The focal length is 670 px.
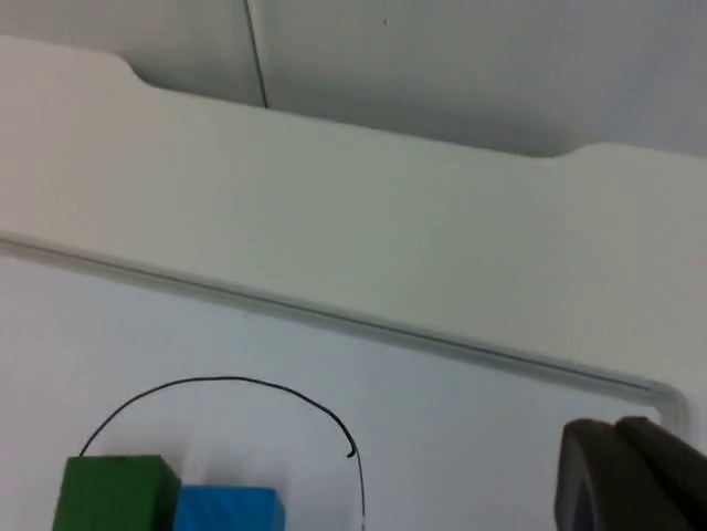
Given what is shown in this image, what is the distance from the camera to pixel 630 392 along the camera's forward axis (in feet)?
1.38

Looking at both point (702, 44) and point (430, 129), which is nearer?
point (702, 44)

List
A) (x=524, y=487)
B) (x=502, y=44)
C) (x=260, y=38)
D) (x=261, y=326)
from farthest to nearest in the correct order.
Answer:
(x=260, y=38) > (x=502, y=44) > (x=261, y=326) > (x=524, y=487)

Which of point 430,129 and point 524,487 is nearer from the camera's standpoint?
point 524,487

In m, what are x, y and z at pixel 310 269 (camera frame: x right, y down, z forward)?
(-0.029, -0.011, 0.476)

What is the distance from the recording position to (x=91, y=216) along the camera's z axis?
0.50 m

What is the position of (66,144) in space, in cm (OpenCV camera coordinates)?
(-22.6, -11.1, 53.9)

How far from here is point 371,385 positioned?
0.43m

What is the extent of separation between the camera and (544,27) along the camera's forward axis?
46.8 cm

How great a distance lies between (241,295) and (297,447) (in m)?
0.11

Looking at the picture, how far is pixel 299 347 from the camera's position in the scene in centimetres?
44.2

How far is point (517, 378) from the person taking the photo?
1.401 feet

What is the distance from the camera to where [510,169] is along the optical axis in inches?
20.39

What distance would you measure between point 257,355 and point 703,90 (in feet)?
1.18

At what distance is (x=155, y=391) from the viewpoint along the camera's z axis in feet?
1.41

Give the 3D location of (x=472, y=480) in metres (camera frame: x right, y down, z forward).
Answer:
(0.070, 0.115, 0.397)

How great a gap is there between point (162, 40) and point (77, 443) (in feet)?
1.14

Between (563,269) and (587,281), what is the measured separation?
1.7cm

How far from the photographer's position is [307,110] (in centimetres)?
60.4

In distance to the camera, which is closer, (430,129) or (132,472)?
(132,472)

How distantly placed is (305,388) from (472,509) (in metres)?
0.12

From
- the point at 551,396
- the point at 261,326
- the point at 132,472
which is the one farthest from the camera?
the point at 261,326

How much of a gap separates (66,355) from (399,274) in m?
0.23
